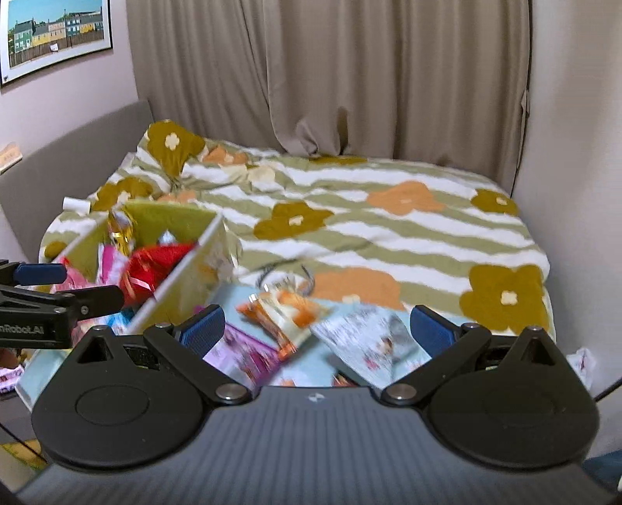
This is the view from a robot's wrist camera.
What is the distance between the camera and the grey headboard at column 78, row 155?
102.1 cm
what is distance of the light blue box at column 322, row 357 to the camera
37.2 cm
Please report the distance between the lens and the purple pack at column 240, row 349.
31.4 cm
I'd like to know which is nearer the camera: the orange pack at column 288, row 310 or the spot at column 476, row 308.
The orange pack at column 288, row 310
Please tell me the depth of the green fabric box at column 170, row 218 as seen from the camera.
48.6 cm
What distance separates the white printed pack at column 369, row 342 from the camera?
31.8 cm
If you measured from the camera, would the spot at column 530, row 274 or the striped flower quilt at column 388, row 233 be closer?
The spot at column 530, row 274
